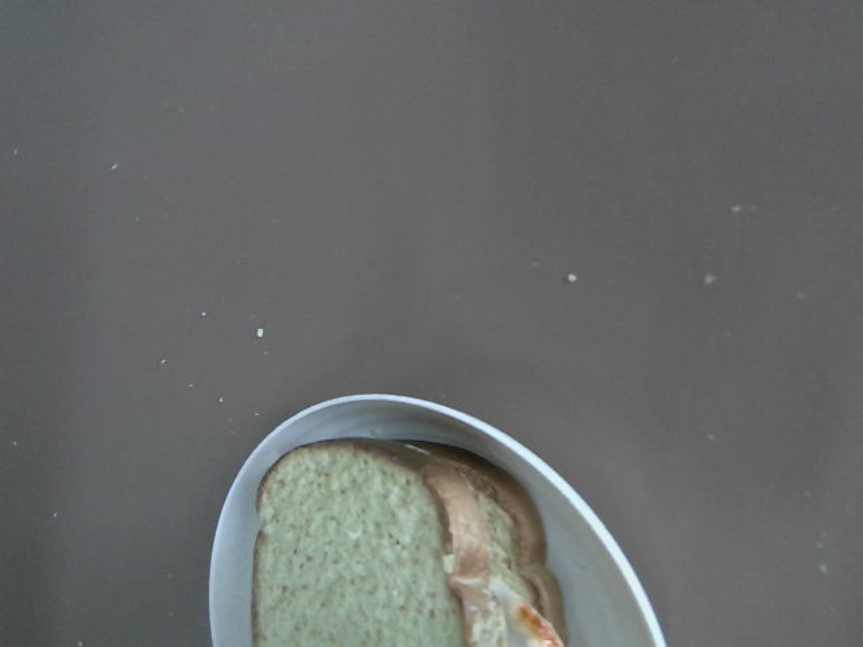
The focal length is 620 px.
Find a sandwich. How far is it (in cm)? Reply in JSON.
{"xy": [394, 542], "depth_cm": 20.3}
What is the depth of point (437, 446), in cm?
23.0
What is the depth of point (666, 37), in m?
0.20
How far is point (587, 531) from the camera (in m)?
0.20
